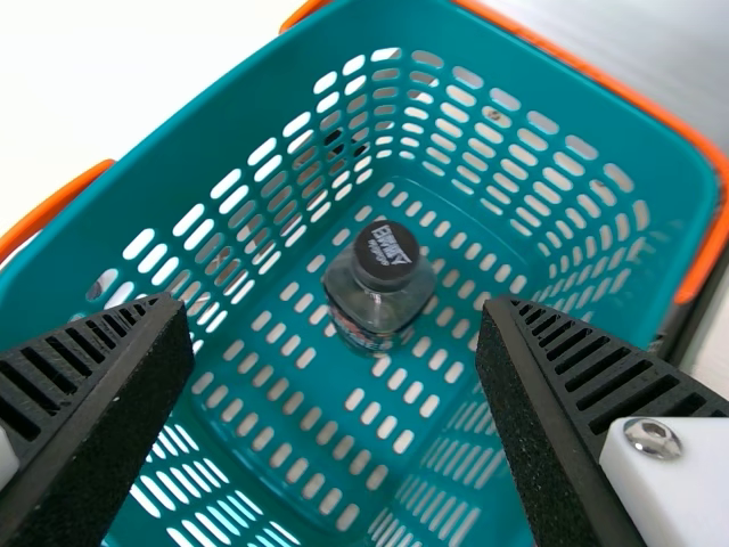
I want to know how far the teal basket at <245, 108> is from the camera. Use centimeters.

26.7 centimeters.

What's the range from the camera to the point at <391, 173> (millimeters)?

465 millimeters.

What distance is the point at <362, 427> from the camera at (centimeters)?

37.3 centimeters.

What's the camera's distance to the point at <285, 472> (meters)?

0.358 meters.

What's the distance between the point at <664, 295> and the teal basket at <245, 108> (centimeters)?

24.9 centimeters.

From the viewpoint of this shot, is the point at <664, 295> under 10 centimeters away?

No.

